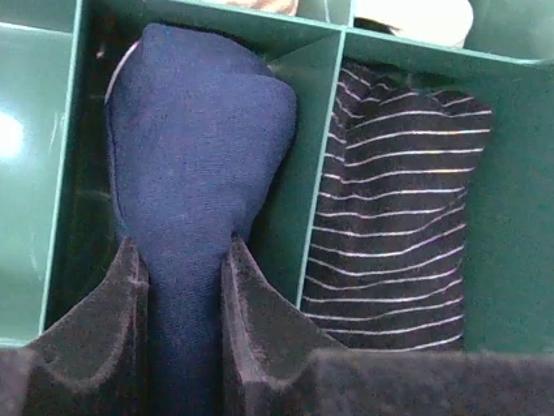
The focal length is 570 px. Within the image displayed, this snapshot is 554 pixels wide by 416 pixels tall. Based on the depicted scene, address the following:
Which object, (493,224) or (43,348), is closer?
(43,348)

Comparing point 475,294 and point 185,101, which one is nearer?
point 185,101

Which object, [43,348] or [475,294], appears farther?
[475,294]

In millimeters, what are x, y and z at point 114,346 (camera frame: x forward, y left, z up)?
(77, 23, -19)

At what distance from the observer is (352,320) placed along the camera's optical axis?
0.493 ft

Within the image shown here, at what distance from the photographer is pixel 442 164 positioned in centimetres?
15.4

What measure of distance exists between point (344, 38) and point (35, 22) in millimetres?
93

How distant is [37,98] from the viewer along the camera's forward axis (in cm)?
17.2

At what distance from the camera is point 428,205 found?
0.499 feet

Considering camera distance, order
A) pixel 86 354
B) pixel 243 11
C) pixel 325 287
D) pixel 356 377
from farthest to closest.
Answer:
pixel 325 287 → pixel 243 11 → pixel 86 354 → pixel 356 377

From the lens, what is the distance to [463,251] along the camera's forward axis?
0.167 m

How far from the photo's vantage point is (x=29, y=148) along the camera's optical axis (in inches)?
6.81

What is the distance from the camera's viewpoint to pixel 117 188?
0.141 m

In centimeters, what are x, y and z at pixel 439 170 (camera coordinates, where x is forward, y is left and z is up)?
(15.4, -4.1, 1.0)

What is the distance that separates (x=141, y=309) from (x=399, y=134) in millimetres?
87

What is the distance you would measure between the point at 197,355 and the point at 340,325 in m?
0.048

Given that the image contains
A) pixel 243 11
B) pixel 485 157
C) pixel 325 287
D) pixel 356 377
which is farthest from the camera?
pixel 485 157

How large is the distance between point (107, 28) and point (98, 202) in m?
0.055

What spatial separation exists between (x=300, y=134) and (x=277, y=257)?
0.032m

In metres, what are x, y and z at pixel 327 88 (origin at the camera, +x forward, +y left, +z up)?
(0.134, -0.011, 0.028)

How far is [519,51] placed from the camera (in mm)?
161

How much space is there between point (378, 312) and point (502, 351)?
0.121 feet

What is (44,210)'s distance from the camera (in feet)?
0.580
